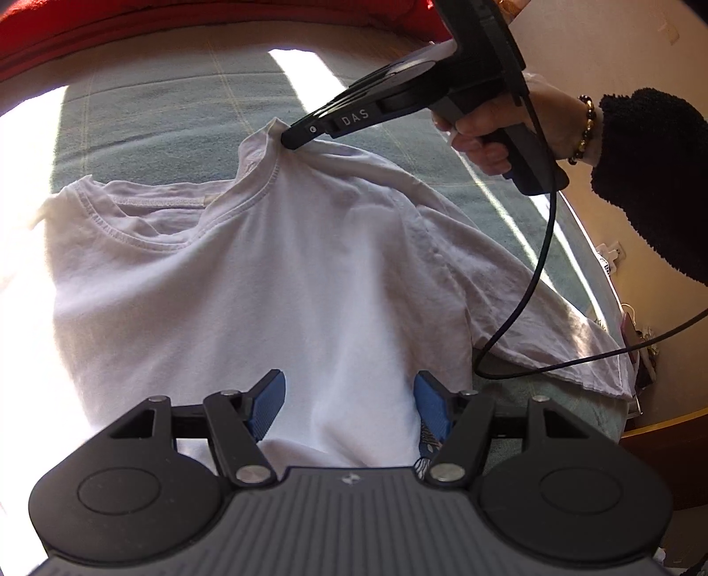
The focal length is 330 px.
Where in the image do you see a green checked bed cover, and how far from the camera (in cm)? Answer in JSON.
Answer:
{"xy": [168, 111], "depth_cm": 24.8}

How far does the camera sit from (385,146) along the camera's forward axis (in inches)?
13.36

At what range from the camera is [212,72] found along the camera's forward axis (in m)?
0.290

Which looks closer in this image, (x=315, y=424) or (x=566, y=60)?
(x=315, y=424)

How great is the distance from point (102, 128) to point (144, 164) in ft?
0.258

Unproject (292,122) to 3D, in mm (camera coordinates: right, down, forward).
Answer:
(-59, -180, 298)

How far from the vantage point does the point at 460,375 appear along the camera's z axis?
0.768 feet

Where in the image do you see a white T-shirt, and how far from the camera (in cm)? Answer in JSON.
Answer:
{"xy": [283, 275], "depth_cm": 21.8}

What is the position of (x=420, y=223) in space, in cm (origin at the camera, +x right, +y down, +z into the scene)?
(6.2, -6.8, 28.6)

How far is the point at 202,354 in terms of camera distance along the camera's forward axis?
182 mm

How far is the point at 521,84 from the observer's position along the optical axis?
0.142 m

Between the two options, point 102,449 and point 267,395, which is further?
point 267,395

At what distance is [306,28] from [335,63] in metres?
0.130

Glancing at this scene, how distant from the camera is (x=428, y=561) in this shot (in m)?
0.039

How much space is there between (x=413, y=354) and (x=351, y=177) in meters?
0.159

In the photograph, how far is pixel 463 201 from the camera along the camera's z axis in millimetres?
360

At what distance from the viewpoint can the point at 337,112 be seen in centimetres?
19.0

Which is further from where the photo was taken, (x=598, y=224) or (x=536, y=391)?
(x=598, y=224)

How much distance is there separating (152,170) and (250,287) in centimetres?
13.6
